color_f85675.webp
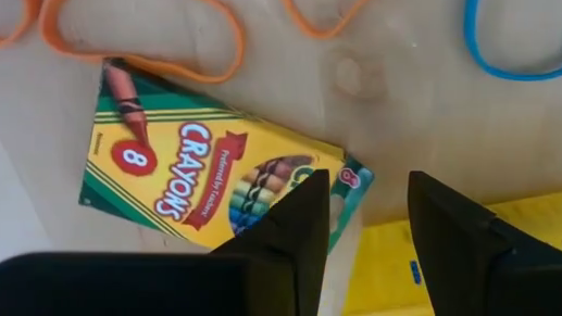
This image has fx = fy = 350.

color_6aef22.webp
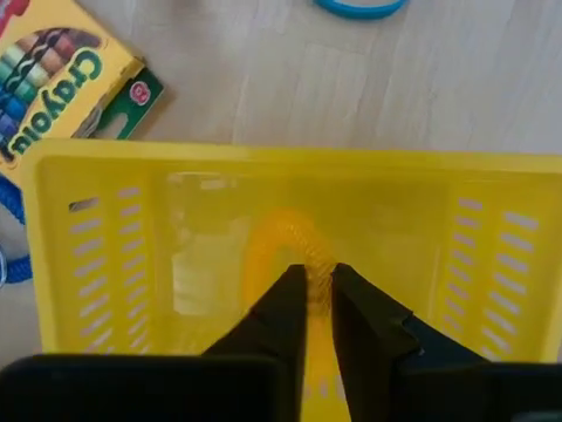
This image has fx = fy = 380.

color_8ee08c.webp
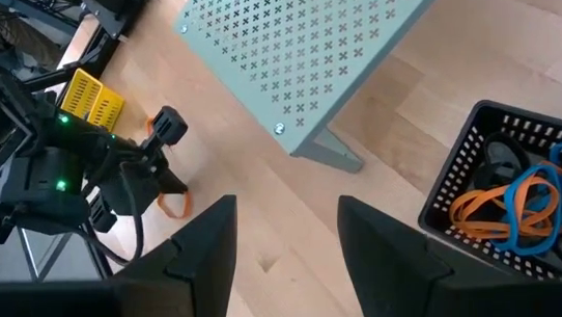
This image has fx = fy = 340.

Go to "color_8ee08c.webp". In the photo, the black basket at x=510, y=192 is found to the right of the gripper.
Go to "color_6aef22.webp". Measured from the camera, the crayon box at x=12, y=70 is 5 in away.
